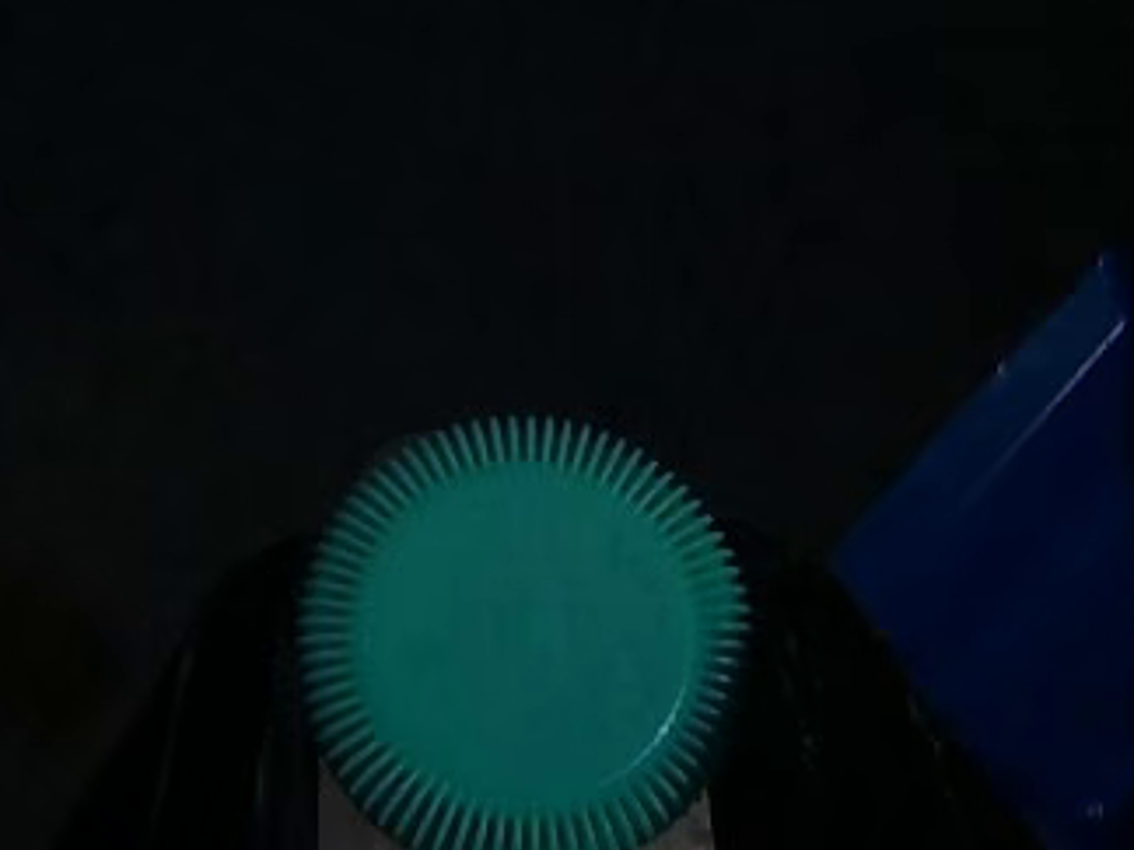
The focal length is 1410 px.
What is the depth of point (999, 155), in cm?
62.9
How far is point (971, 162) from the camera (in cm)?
62.7
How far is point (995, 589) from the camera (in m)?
0.615
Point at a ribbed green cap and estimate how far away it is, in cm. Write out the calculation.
Location: (526, 603)
Edges: (310, 585), (722, 709)
Apparent span = √((722 - 310)² + (709 - 585)²) = 430 px
Real span ≈ 2.6 cm
Depth = focal length × real span / apparent span = 1410 × 2.6 / 430 = 8.5 cm
